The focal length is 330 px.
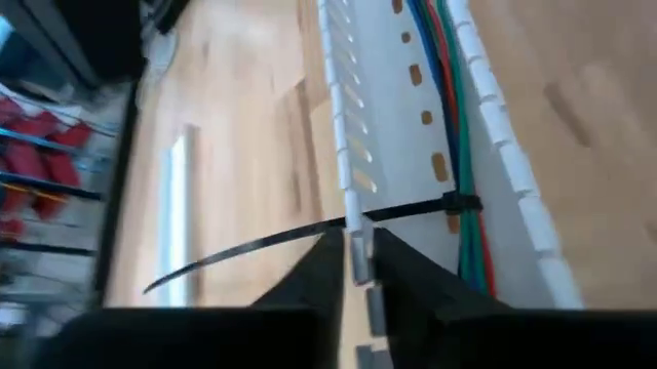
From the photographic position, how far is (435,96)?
5.77 inches

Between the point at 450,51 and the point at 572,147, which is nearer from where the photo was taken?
the point at 572,147

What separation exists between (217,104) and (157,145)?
0.469 feet

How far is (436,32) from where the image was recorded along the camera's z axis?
0.152m

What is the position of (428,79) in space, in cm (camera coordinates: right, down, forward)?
(4.5, -5.0, 15.2)

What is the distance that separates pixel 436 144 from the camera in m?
0.140

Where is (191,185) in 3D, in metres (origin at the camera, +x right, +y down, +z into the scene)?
(-0.136, -0.003, 0.324)

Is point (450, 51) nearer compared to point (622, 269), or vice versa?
point (622, 269)

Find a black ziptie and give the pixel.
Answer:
(257, 243)

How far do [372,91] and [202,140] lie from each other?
21.8 centimetres

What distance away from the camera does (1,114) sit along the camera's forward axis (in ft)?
8.963

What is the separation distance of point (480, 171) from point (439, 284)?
7.2 centimetres

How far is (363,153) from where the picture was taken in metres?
0.148

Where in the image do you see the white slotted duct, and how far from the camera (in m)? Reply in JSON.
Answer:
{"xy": [389, 92], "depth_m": 0.162}

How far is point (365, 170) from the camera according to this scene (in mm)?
143

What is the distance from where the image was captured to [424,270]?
0.245ft

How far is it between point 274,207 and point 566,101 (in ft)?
0.548

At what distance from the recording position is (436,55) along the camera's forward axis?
146 mm
